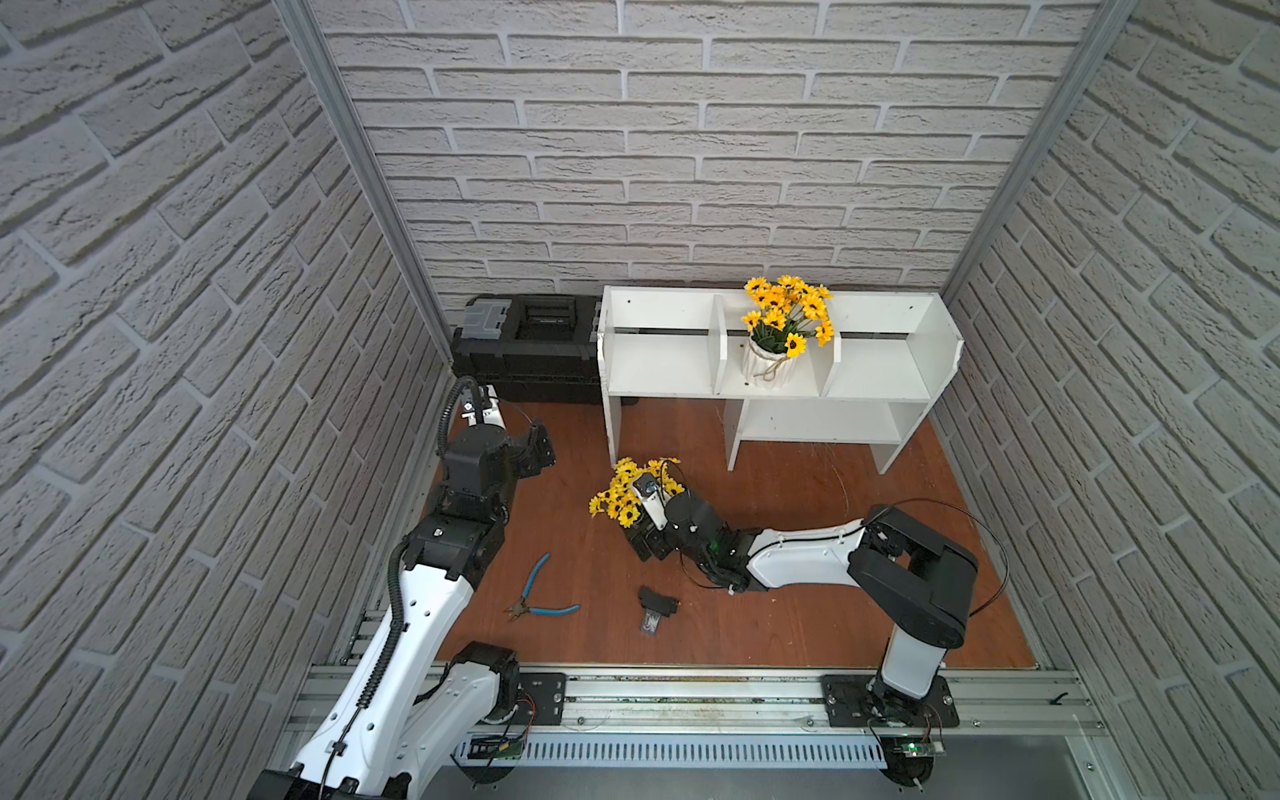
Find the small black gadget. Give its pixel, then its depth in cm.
(655, 608), 83.5 cm
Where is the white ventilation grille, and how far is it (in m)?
(718, 751), 0.720 m
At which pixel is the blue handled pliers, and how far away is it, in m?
(522, 609), 0.840 m
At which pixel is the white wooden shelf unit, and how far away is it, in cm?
(887, 355), 90.2 cm
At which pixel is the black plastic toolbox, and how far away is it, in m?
(518, 348), 1.016 m
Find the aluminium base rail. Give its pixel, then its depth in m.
(653, 701), 0.771 m
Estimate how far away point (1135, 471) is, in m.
0.68
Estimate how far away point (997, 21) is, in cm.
73.1
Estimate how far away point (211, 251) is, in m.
0.58
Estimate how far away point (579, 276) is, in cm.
111.2
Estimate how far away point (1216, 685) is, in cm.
58.5
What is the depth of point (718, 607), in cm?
85.4
